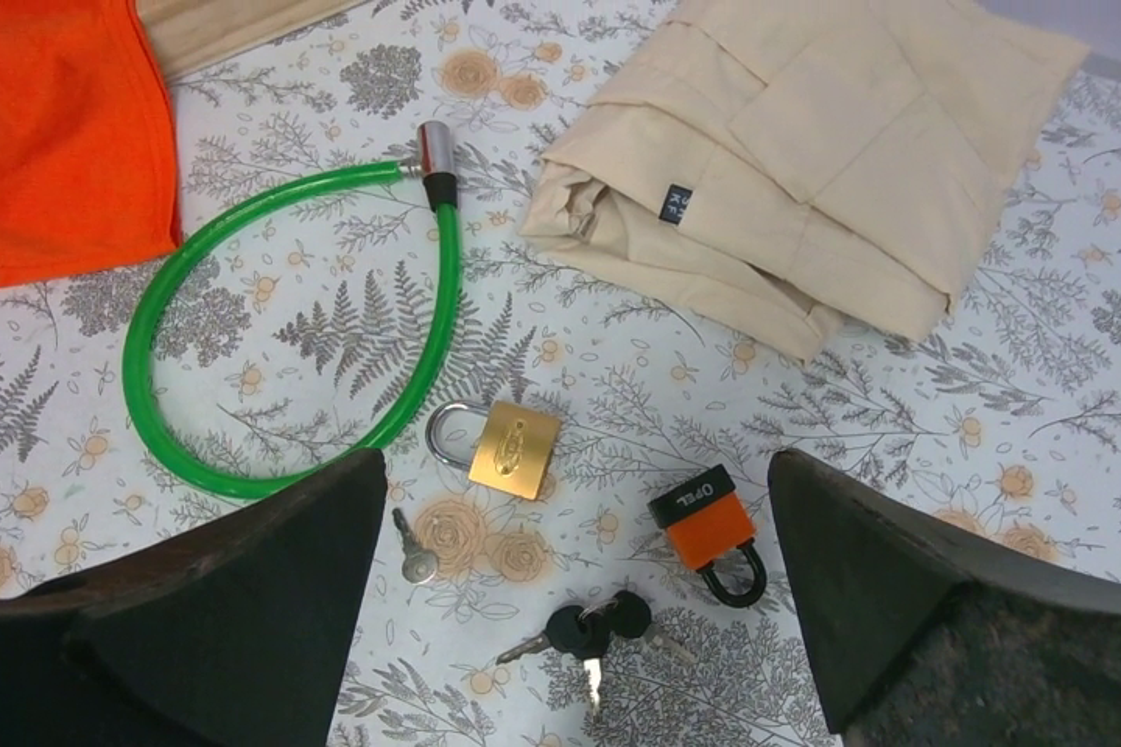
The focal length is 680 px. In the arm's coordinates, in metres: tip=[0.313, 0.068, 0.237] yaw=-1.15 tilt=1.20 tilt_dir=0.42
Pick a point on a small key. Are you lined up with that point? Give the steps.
Small key: at (421, 559)
Spot straight below the gripper: (582, 551)
Error right in the image ≈ -0.088 m
Error up in the image ≈ -0.005 m
Image right, in the arm's axes = (cos(yaw), sin(yaw)) = (cos(-1.15), sin(-1.15)) = (0.408, -0.913)
Image up, in the arm's axes = (-sin(yaw), cos(yaw)) = (0.913, 0.408)
Move = error right × image right + error up × image up = -0.088 × (0.408, -0.913) + (-0.005) × (0.913, 0.408) = (-0.040, 0.078) m
Target = tip + move = (0.313, 0.068) + (-0.040, 0.078) = (0.273, 0.146) m
Length of the move = √((-0.040)² + 0.078²) = 0.088 m
Lined up (within 0.02 m)? 0.088 ≥ 0.02, so no
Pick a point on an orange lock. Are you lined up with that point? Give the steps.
Orange lock: at (699, 514)
Spot straight below the gripper: (582, 551)
Error right in the image ≈ 0.062 m
Error up in the image ≈ 0.017 m
Image right, in the arm's axes = (cos(yaw), sin(yaw)) = (cos(-1.15), sin(-1.15)) = (0.408, -0.913)
Image up, in the arm's axes = (-sin(yaw), cos(yaw)) = (0.913, 0.408)
Move = error right × image right + error up × image up = 0.062 × (0.408, -0.913) + 0.017 × (0.913, 0.408) = (0.041, -0.050) m
Target = tip + move = (0.313, 0.068) + (0.041, -0.050) = (0.354, 0.018) m
Length of the move = √(0.041² + (-0.050)²) = 0.065 m
Lined up (within 0.02 m)? 0.065 ≥ 0.02, so no
